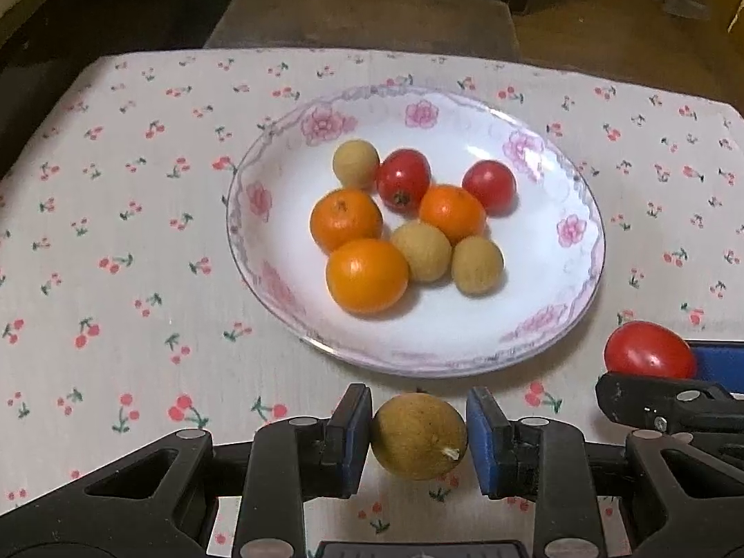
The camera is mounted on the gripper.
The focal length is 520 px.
**To bring the white floral plate near (441, 332) to the cherry-print cloth near (95, 319), should the robot move it toward the left or the right side of the image?**
Left

**With the gripper fingers opening to 10 cm, is the white floral plate near (441, 332) too wide to fit between them?**
Yes

**Pretend the robot grabs the white floral plate near (441, 332) and brings it to the red tomato near (640, 348). Does the gripper carry it left or right in the frame?**
Right

